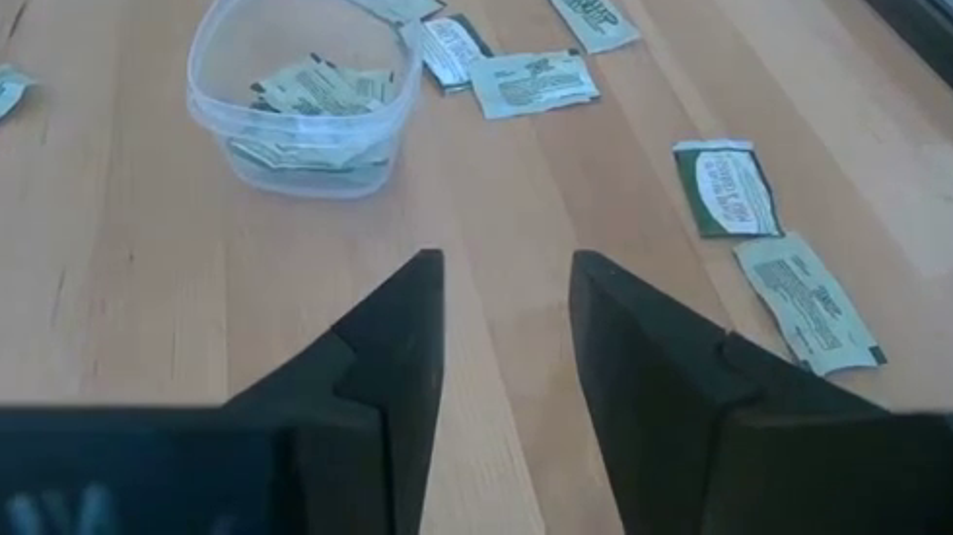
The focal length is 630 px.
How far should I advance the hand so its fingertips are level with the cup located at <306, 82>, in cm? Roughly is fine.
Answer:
Roughly 15cm.
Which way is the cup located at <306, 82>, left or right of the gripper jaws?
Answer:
That's left.
